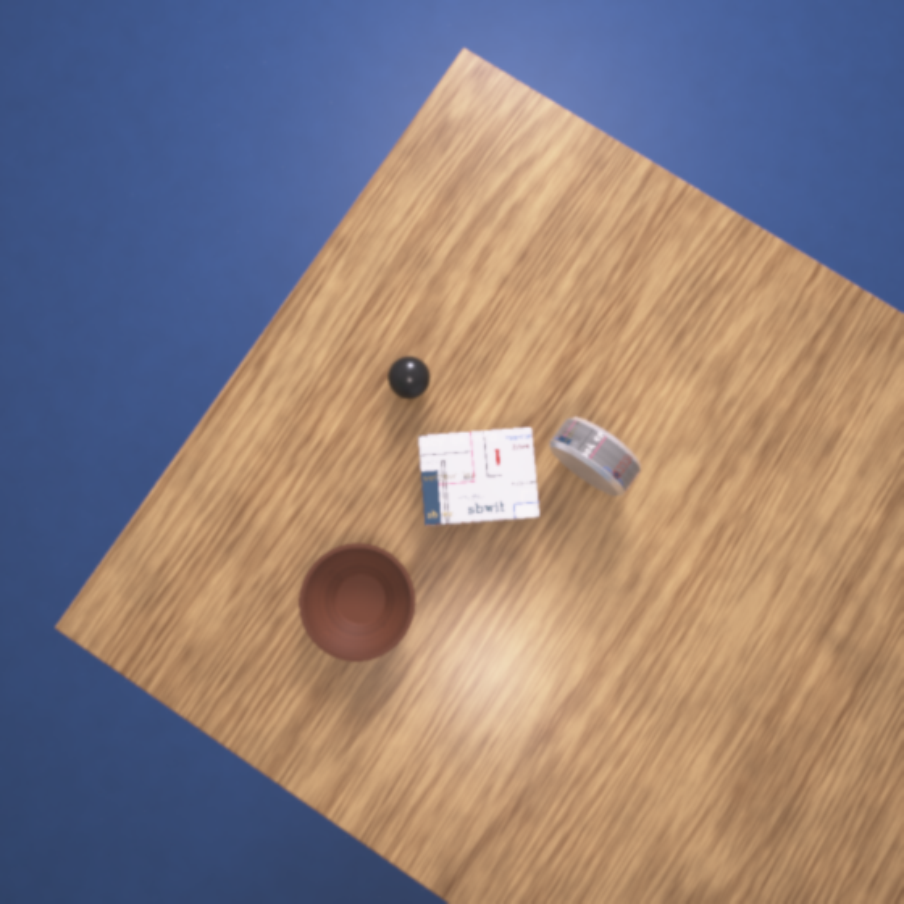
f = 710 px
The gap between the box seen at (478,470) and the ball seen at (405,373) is 41 mm.
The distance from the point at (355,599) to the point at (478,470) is 176 mm.
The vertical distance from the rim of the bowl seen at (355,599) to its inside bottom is 28 mm.
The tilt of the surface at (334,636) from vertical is 44°.
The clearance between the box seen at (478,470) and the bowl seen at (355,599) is 41 mm.
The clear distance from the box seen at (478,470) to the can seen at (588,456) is 16 mm.
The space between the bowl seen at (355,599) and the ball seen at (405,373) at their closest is 147 mm.
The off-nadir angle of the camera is 7°.
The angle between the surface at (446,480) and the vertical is 90°.
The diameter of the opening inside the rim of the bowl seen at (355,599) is 101 mm.
